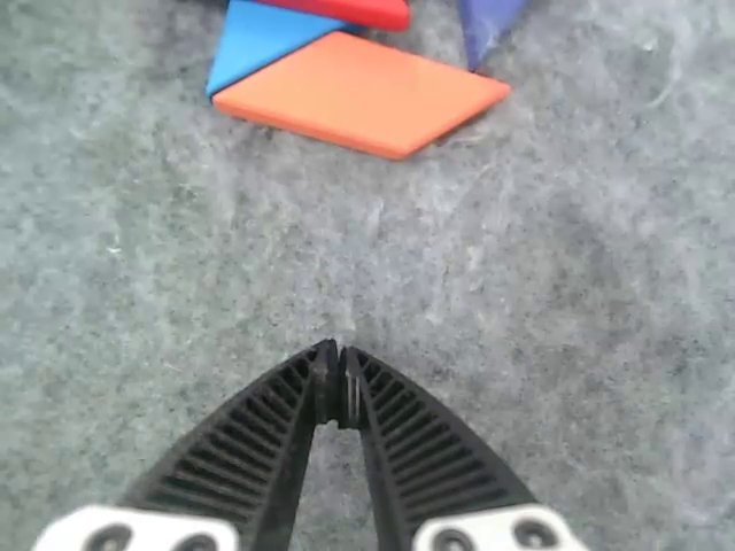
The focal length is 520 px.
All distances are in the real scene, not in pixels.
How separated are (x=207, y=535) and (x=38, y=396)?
7.7 centimetres

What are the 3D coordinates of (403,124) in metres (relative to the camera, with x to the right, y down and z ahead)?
(0.011, -0.038, 0.138)

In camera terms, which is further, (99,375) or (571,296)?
(571,296)

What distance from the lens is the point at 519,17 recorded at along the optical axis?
0.15 metres

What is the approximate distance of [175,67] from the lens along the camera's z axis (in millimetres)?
135

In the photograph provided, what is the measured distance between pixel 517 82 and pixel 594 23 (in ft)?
0.10

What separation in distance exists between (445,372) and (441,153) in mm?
60

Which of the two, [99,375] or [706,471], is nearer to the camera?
[99,375]

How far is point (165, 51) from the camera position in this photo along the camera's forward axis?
0.441 ft

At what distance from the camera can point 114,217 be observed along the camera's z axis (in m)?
0.13

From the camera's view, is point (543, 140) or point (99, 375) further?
point (543, 140)

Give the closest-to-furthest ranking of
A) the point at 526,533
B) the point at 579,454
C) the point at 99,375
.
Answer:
the point at 526,533, the point at 99,375, the point at 579,454

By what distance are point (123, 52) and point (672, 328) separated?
0.558 ft

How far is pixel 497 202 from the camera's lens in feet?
0.48

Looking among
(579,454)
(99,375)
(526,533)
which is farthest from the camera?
(579,454)

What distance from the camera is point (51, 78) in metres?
0.13

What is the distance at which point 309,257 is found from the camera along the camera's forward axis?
137mm

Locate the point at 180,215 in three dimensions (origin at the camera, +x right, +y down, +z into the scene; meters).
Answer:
(-0.046, -0.014, 0.132)

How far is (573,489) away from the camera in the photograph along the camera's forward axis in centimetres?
14.7

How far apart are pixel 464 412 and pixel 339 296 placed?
0.05 metres

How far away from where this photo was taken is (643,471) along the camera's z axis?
15.1cm

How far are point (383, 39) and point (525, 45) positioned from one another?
4.2cm

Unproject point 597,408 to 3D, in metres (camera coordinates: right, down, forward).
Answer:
(0.067, 0.039, 0.149)
